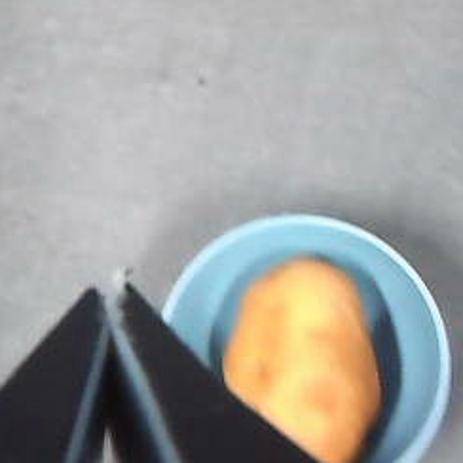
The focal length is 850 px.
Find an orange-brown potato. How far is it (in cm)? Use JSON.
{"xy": [306, 357], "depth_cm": 35.1}
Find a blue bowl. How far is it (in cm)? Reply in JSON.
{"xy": [405, 342], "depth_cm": 37.1}
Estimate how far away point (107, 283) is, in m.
0.462
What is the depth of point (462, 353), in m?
0.388
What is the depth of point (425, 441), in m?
0.326
